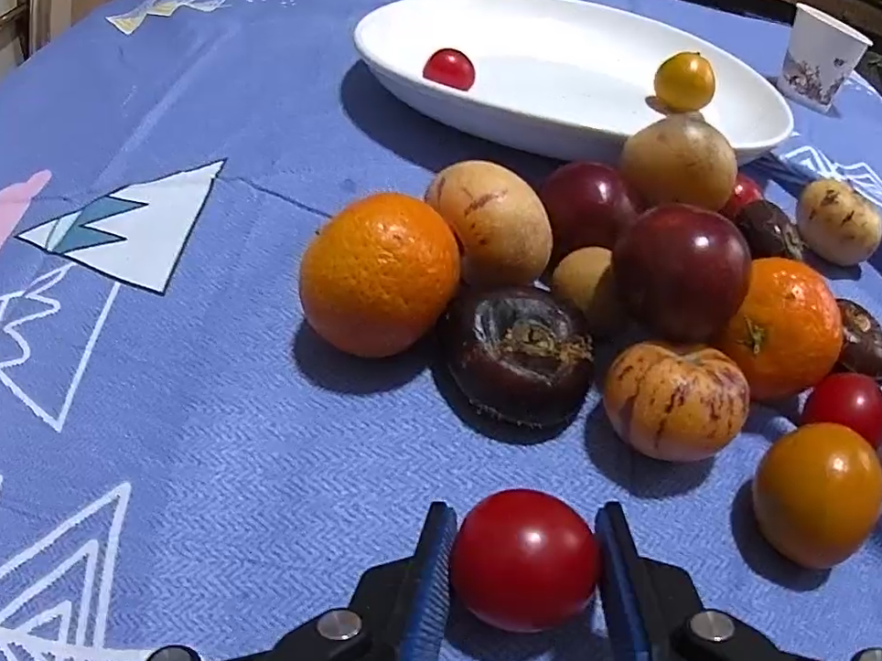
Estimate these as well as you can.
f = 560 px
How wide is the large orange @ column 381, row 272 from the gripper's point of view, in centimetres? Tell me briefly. Best guess: 4.6 cm.
